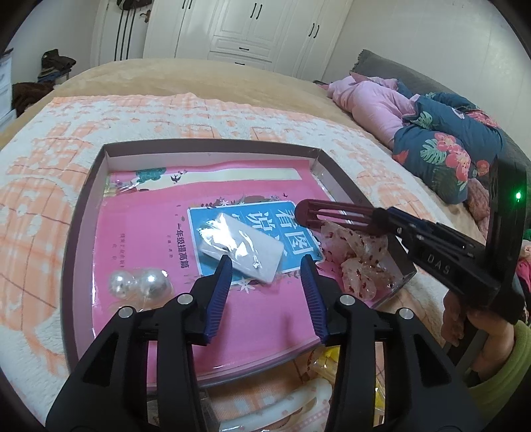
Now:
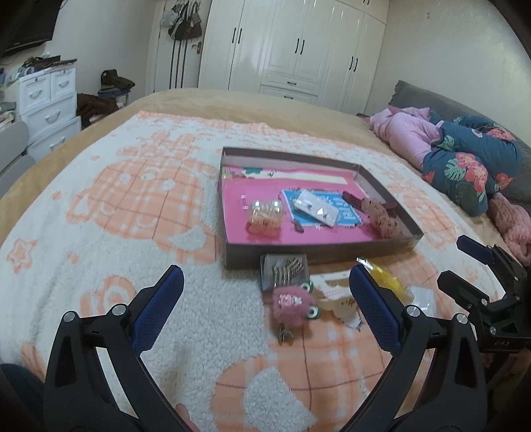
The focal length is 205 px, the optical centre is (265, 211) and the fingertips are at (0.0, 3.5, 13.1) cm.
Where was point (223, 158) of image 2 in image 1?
[107, 161]
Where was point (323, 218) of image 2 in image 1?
[253, 270]
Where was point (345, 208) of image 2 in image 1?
[296, 232]
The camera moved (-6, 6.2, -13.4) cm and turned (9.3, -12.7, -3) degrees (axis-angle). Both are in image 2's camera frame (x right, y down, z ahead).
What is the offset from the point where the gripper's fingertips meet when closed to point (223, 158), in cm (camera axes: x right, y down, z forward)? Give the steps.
In image 1: (107, 161)
Lens distortion: too large to triangulate
Depth by eye: about 34.6 cm
Right of the camera: about -7.3 cm
Down from the camera: about -9.4 cm
Offset = (right, down, depth) - fingertips = (-7.3, -9.4, 34.6) - (0.0, 3.5, 13.1) = (-7.3, -12.9, 21.5) cm
Would the fingertips close on that exact spot? no
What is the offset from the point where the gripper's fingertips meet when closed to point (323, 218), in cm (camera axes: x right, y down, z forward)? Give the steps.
In image 1: (253, 270)
Lens distortion: small
Corrected for the turn = (253, 270) rotated by (-9.3, 12.7, 3) degrees = (295, 310)
Shift in y = 310 - 218 = 92 px
Pixels from centre = 310 - 211 = 99 px
Depth = (focal length * move down - pixels from centre * move ahead) / shift = (205 * 6.2 - 99 * (-13.4)) / 92 = (1271 - (-1326.6)) / 92 = 2597.6 / 92 = 28.2 cm
Right of the camera: about 8.2 cm
Down from the camera: about 0.9 cm
Offset = (right, down, depth) - fingertips = (8.2, 0.9, 28.2) - (0.0, 3.5, 13.1) = (8.2, -2.6, 15.1) cm
Would the fingertips close on that exact spot? no
